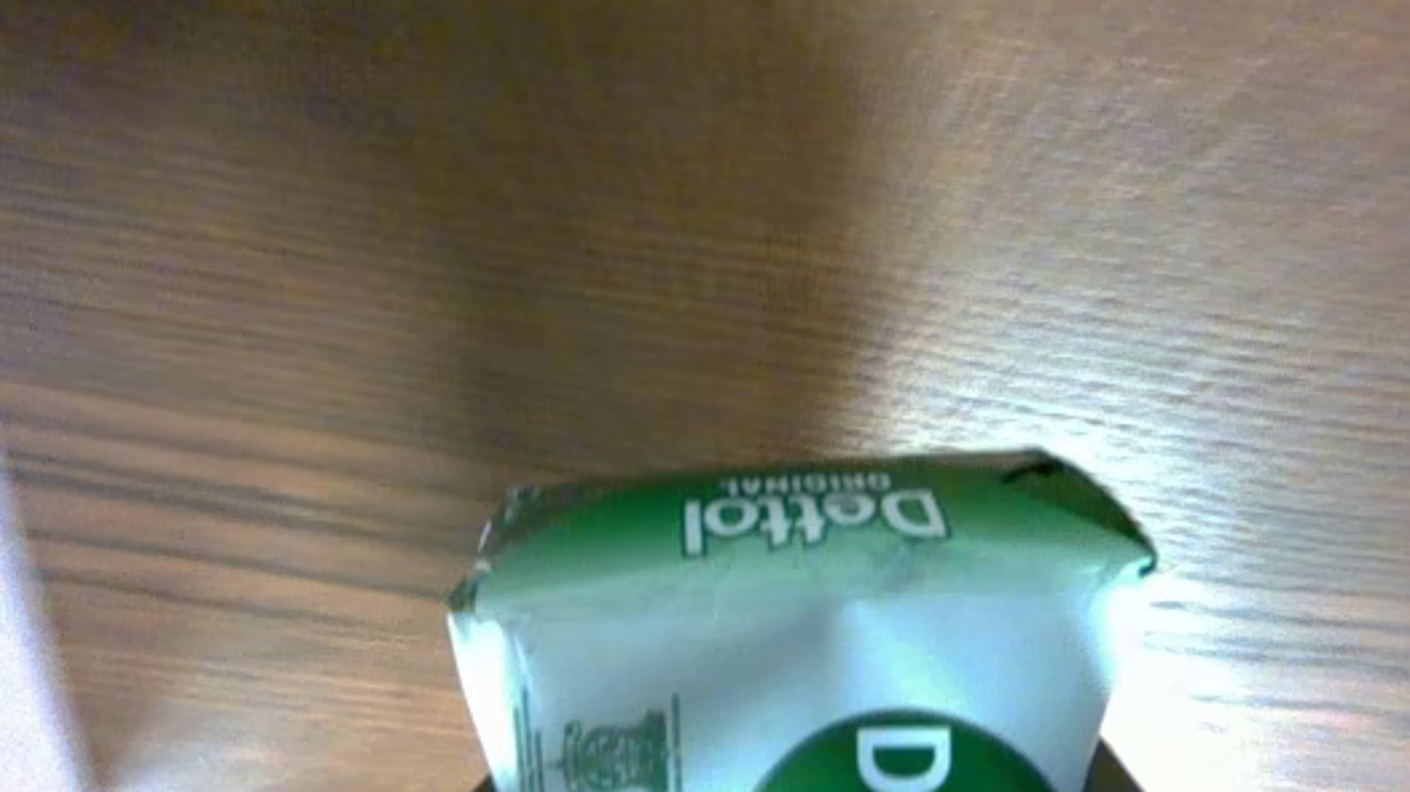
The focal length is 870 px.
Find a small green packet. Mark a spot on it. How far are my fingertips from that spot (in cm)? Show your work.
Where the fingertips would meet: at (747, 768), depth ≈ 9.5 cm
Small green packet: at (785, 651), depth ≈ 6.1 cm
Forward = object depth − fingertip depth = 6.1 − 9.5 = -3.4 cm
Right of the fingertips ≈ 0.3 cm
Down from the fingertips ≈ -2.1 cm
Straight-line distance = √(forward² + right² + down²) = √((-3.4)² + 0.3² + (-2.1)²) = 4.0 cm
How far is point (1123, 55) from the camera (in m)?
0.103
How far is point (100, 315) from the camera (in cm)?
12.0
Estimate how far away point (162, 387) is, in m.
0.126
